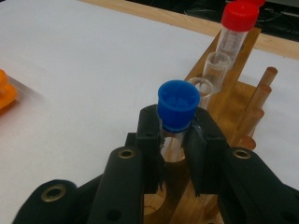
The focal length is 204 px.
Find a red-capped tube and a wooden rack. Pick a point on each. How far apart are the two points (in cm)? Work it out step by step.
Red-capped tube: pixel (238, 20), depth ≈ 12.4 cm
Wooden rack: pixel (235, 107), depth ≈ 22.5 cm
Offset in the image plane ≈ 6.5 cm
Depth offset = 22.5 − 12.4 = 10.1 cm
Total distance = √(offset in the image plane² + depth offset²) = √(6.5² + 10.1²) = 12.0 cm
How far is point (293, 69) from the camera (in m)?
0.293
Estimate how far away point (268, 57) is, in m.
0.314
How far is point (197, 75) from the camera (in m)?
0.154
